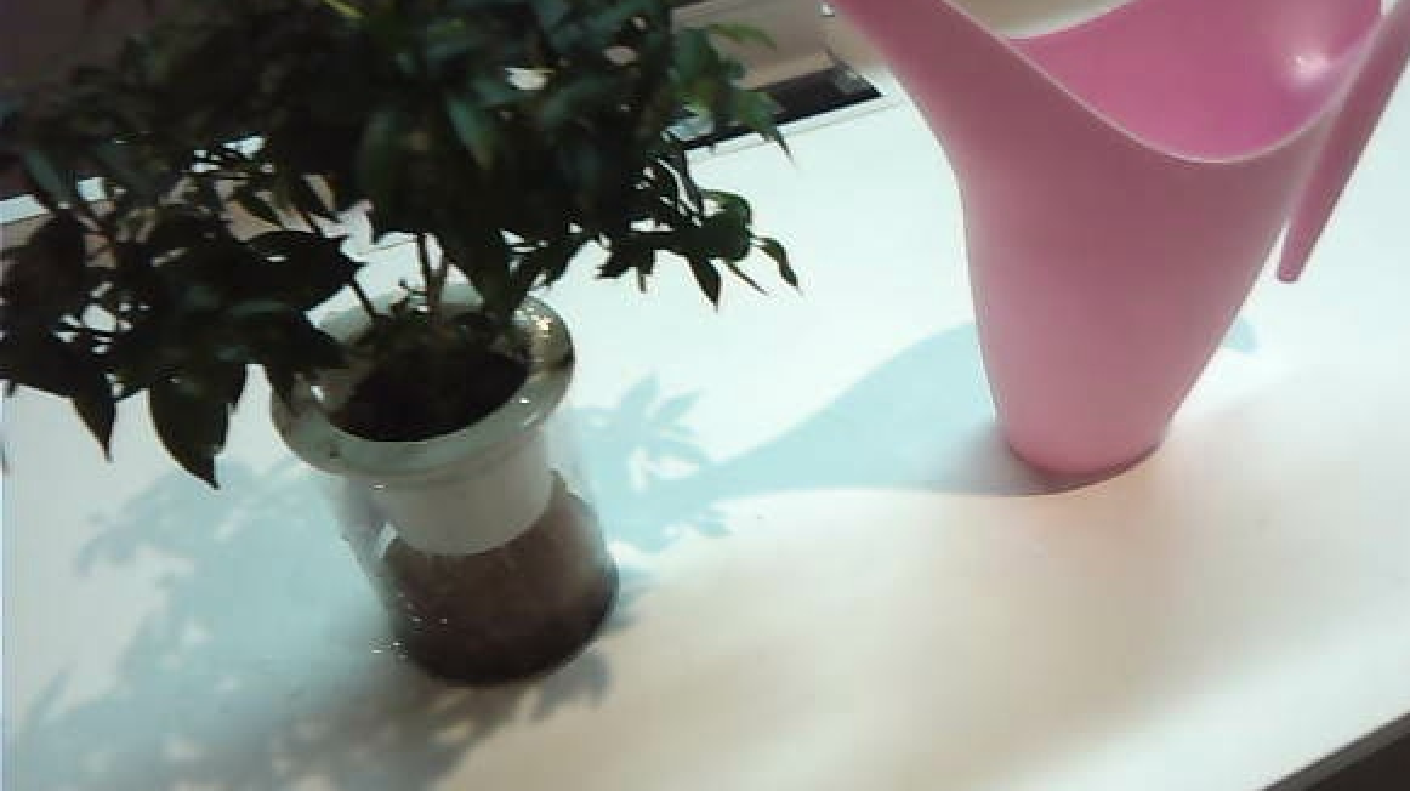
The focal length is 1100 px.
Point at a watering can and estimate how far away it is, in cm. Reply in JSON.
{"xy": [1134, 149], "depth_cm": 38.1}
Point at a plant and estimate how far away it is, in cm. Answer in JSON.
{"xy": [481, 95], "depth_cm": 32.8}
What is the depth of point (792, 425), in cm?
58.7
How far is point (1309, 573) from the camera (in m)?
0.507
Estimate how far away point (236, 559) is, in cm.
53.7
